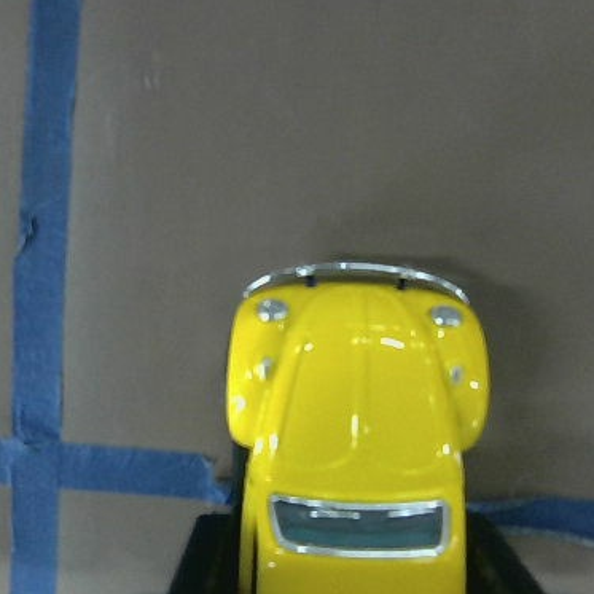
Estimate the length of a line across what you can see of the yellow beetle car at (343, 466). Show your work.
Physical size ≈ 3.7 cm
Endpoints: (245, 465), (462, 469)
Apparent size = √((462 − 245)² + (469 − 465)²) = 217 px
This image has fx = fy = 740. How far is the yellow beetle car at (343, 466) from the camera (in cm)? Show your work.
Distance = focal length × physical size / apparent size = 740 × 3.7 / 217 = 12.6 cm
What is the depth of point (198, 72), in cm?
14.8
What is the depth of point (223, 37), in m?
0.147
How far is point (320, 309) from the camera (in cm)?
13.2
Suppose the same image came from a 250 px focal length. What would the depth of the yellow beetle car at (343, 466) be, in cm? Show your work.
Distance = focal length × physical size / apparent size = 250 × 3.7 / 217 = 4.3 cm
